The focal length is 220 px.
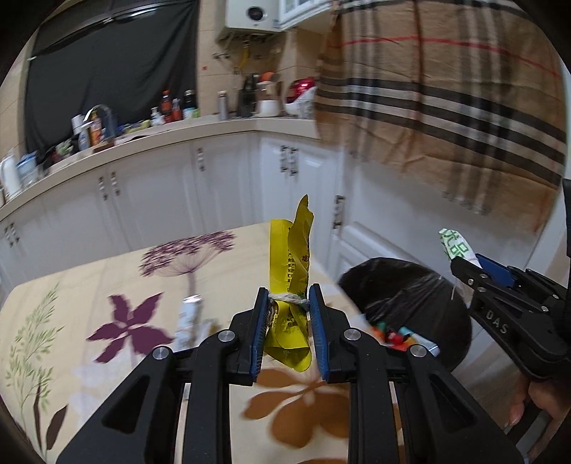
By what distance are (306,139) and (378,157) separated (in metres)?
0.37

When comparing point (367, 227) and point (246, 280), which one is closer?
point (246, 280)

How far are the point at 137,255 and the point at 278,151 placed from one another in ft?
2.48

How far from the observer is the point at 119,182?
0.76 meters

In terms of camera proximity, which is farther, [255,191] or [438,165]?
[255,191]

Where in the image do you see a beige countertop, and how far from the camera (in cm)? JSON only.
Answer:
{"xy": [171, 134], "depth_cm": 78.2}

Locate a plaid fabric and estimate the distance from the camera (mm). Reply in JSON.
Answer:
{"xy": [445, 89], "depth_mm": 240}

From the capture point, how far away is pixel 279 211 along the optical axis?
1074 millimetres

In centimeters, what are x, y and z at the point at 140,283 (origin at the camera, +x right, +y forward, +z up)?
(-21.7, 26.4, -6.4)

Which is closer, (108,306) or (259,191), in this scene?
(108,306)

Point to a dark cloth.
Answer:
[114, 71]

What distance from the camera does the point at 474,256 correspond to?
14.8cm

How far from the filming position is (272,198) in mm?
1103

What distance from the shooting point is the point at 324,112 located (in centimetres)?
49.6

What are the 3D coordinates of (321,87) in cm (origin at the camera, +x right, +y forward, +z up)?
(8.4, 45.6, 38.9)

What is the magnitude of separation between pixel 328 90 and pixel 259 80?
103.5 cm

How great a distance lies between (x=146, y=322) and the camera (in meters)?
0.21

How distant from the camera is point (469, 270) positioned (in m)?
0.13

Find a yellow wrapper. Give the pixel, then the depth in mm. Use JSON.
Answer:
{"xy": [291, 257], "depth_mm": 114}

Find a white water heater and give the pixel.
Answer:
(255,14)

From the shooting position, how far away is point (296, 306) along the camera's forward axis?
4.29 inches

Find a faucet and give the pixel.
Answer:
(90, 112)

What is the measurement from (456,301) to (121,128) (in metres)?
1.79
